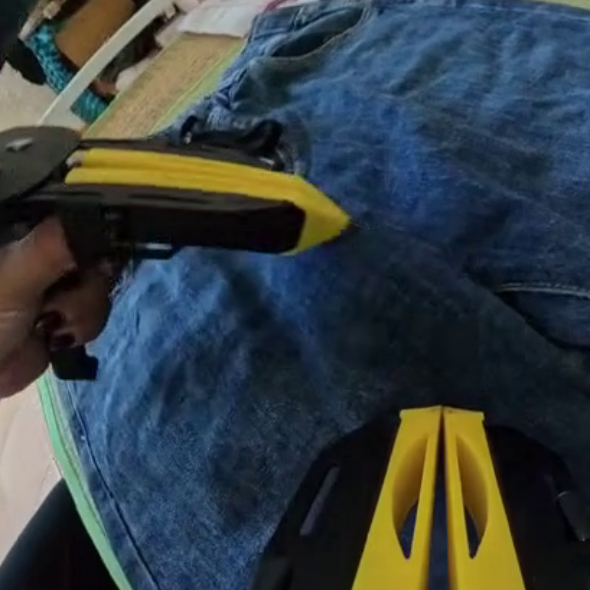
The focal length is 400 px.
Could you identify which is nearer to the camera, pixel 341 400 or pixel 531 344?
pixel 531 344

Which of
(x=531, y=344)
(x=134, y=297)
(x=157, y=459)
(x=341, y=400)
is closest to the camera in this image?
(x=531, y=344)

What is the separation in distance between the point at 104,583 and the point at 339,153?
0.432 m

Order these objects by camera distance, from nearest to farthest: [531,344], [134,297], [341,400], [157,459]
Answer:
[531,344], [341,400], [157,459], [134,297]

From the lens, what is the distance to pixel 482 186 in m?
0.221

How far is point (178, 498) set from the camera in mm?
247

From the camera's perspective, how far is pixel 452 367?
0.178 metres

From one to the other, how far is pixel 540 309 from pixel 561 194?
0.297ft

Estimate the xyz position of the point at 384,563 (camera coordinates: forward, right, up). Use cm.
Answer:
(6.1, 1.4, -4.8)

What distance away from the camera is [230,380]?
0.836 feet

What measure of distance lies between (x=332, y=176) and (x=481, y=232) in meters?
0.132

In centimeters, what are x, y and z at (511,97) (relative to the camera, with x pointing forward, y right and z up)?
(26.3, 14.2, 15.8)

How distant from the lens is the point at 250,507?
0.708ft

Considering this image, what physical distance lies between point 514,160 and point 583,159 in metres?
0.045

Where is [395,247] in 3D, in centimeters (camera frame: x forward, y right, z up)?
(21.5, 5.2, 2.6)

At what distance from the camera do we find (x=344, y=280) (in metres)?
0.225

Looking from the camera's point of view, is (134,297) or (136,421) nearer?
(136,421)

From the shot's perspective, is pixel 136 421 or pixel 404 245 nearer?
pixel 404 245

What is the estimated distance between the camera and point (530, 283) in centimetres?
17.5

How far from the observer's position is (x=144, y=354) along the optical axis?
0.315 m

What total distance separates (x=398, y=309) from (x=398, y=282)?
0.015 m

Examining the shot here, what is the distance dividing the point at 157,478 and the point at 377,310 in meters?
0.190

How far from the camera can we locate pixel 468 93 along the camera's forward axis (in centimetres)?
28.4
